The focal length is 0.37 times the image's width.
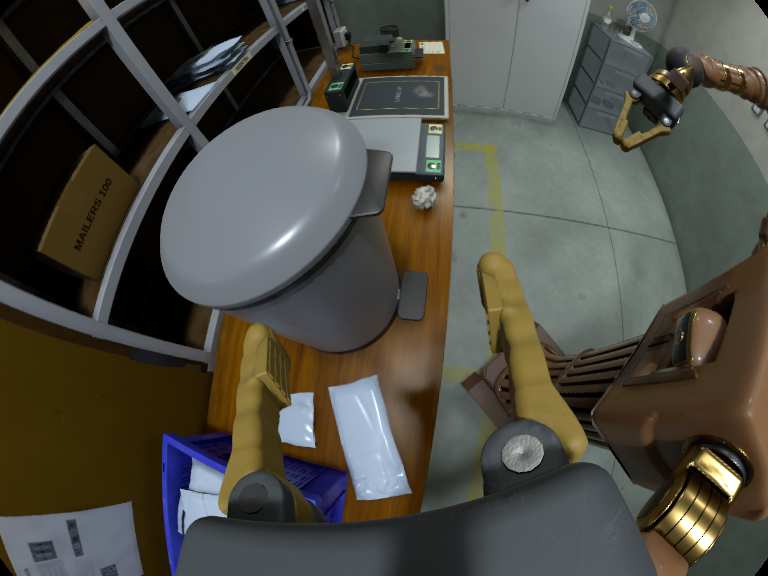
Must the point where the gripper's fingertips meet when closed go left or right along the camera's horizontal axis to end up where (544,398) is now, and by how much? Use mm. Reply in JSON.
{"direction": "right", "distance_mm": 43}

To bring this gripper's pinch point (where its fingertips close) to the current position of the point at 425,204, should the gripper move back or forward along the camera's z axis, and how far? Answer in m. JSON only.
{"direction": "forward", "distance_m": 0.463}

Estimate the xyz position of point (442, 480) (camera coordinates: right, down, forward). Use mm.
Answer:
(280, 922, 1119)

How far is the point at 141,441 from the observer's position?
33.1 centimetres

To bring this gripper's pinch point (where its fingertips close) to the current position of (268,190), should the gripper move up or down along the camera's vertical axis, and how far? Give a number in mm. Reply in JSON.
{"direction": "up", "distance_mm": 89}

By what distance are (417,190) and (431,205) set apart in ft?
0.152

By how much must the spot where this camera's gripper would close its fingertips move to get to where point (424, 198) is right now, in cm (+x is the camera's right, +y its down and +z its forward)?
(9.2, -20.6, 45.1)

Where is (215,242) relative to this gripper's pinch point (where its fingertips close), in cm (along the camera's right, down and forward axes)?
(-13.2, -4.9, 6.4)

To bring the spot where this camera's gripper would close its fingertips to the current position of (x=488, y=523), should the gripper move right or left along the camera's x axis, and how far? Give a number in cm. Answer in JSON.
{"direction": "right", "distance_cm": 1.9}

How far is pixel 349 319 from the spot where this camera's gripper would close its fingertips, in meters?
0.229

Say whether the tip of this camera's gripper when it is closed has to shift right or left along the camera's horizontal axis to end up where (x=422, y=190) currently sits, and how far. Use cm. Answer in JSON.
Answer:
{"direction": "right", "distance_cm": 8.8}

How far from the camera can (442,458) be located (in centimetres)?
115.8

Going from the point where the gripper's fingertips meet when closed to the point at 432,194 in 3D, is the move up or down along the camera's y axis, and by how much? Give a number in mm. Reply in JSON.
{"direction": "up", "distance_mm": 216}

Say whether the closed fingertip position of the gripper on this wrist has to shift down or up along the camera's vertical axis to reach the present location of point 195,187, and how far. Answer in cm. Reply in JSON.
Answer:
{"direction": "up", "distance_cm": 10.9}

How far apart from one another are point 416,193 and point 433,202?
0.043m

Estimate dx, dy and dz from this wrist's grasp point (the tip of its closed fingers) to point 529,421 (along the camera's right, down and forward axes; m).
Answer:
(0.036, 0.017, -0.083)

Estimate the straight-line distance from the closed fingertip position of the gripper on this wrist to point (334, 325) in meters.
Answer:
0.223

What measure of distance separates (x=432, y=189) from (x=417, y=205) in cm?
4.9

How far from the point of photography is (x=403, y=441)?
469mm

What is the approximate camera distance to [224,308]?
0.700ft
